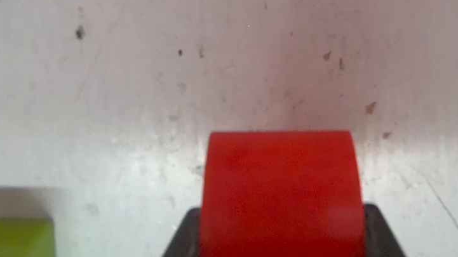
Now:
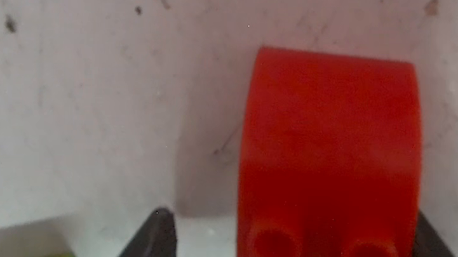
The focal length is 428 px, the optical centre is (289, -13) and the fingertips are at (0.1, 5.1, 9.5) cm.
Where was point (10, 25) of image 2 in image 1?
[79, 33]
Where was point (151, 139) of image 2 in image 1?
[155, 145]
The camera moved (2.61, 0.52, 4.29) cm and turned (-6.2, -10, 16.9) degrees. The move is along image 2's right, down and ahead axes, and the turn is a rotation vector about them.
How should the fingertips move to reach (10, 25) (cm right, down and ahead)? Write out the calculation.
Same point in image 1: (79, 33)
Lens distortion: small
With the camera's turn undone = (79, 33) rotated by (6.2, 10, -16.9) degrees = (180, 30)
Disparity in x = 180 - 10 = 170 px
Pixels from centre = 180 - 289 = -109 px
Depth = (focal length * move right - pixels from centre * move ahead) / disparity = (428 * 2.61 - (-109) * 4.29) / 170 = (1117.08 - (-467.61)) / 170 = 1584.69 / 170 = 9.3 cm
Right of the camera = (x - centre x) * depth / focal length = (10 - 289) * 9.3 / 428 = -6.1 cm
Down from the camera = (y - centre y) * depth / focal length = (25 - (-13)) * 9.3 / 428 = 0.8 cm
From the fingertips = (right, down, depth) - fingertips = (-6.1, 0.8, 9.3) - (0.1, 5.1, 9.5) = (-6.2, -4.3, -0.2) cm
Between the fingers? no
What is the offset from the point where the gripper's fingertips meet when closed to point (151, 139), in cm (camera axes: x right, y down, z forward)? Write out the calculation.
Same point in image 1: (155, 145)
Lens distortion: small
With the camera's turn undone = (155, 145) rotated by (6.2, 10, -16.9) degrees = (277, 110)
Disparity in x = 277 - 151 = 126 px
Pixels from centre = 277 - 289 = -12 px
Depth = (focal length * move right - pixels from centre * move ahead) / disparity = (428 * 2.61 - (-12) * 4.29) / 126 = (1117.08 - (-51.48)) / 126 = 1168.56 / 126 = 9.3 cm
Right of the camera: about -3.0 cm
Down from the camera: about 3.1 cm
From the fingertips = (right, down, depth) - fingertips = (-3.0, 3.1, 9.3) - (0.1, 5.1, 9.5) = (-3.1, -2.0, -0.2) cm
Between the fingers? no
